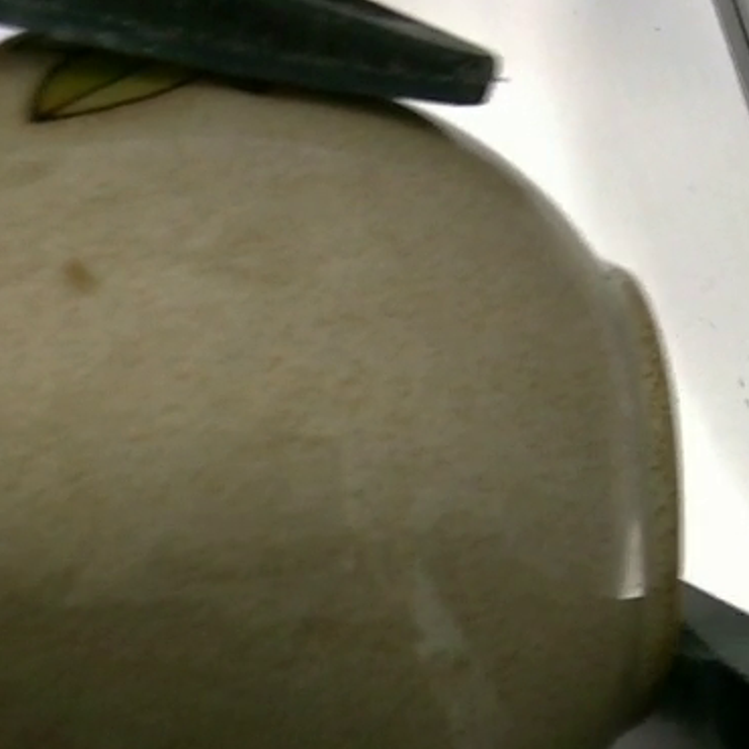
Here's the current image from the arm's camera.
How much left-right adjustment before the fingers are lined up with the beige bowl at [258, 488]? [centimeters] left 0.6
